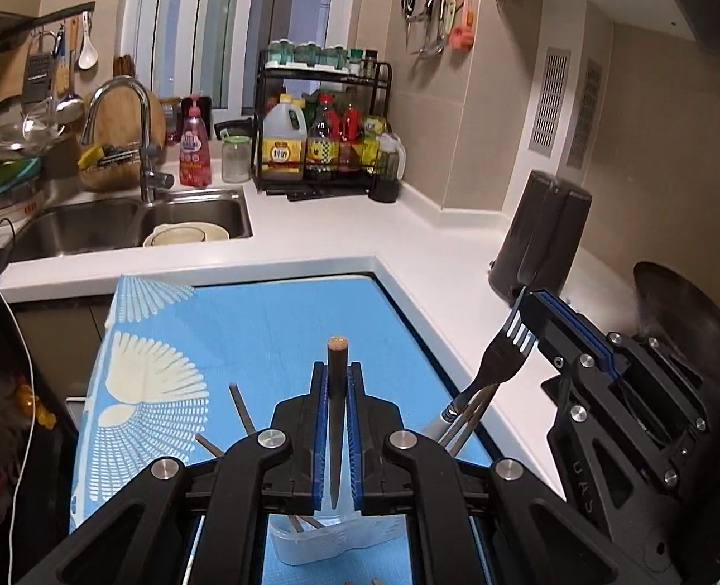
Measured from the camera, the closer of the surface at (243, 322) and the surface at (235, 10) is the surface at (243, 322).
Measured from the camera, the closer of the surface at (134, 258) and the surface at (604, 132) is the surface at (134, 258).
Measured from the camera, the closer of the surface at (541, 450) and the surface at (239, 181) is the surface at (541, 450).
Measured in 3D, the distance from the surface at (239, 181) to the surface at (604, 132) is 1101 mm.
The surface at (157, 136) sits 799 mm from the camera.
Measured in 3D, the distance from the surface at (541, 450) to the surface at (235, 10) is 1369 mm.
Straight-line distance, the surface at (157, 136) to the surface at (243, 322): 692 mm.
